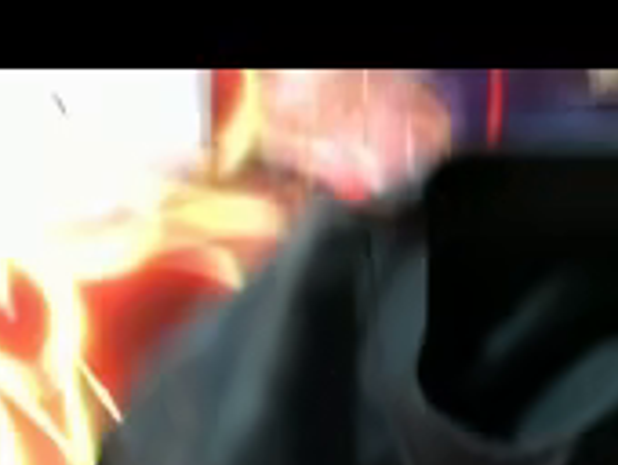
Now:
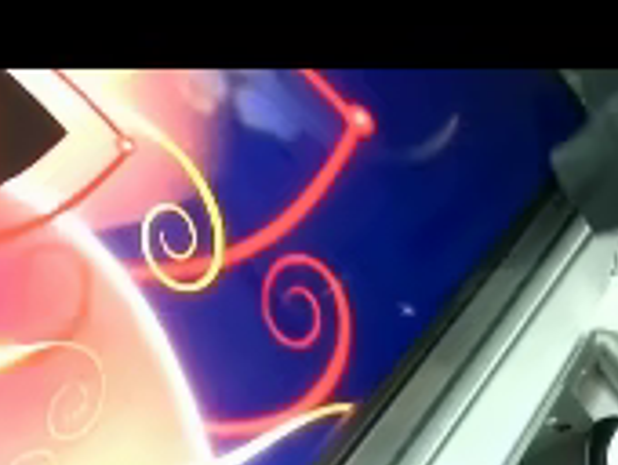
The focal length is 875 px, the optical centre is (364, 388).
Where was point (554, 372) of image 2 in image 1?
out of view
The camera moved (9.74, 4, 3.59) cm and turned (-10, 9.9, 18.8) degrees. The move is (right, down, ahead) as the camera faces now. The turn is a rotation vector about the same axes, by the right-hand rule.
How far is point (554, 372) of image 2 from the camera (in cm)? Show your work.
Match in image 1: out of view, so can't triangulate
Estimated depth ≈ 67.1 cm
